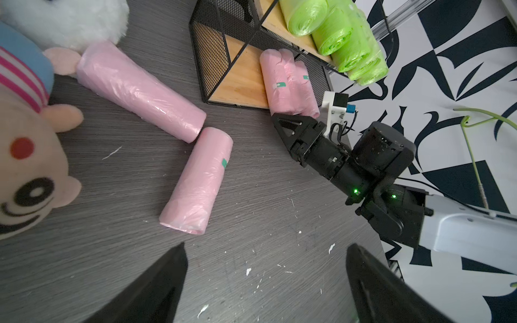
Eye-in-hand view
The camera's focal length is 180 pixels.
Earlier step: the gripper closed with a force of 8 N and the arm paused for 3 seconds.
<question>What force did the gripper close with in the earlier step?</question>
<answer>The gripper closed with a force of 8 N.</answer>
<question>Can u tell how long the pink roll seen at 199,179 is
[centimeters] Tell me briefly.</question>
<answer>It's about 13.4 cm long.</answer>
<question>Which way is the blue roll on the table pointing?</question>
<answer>There is no blue roll on the table; the rolls lying there are pink.</answer>
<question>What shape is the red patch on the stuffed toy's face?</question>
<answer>Round</answer>
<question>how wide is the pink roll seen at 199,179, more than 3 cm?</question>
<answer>yes</answer>
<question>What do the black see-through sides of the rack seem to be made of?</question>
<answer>Metal mesh</answer>
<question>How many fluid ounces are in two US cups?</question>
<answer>Two US cups hold 16 US fluid ounces.</answer>
